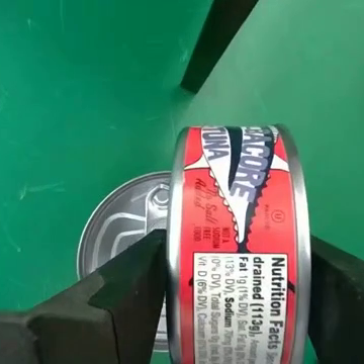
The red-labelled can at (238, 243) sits 1.3 inches from the gripper's fingertips.
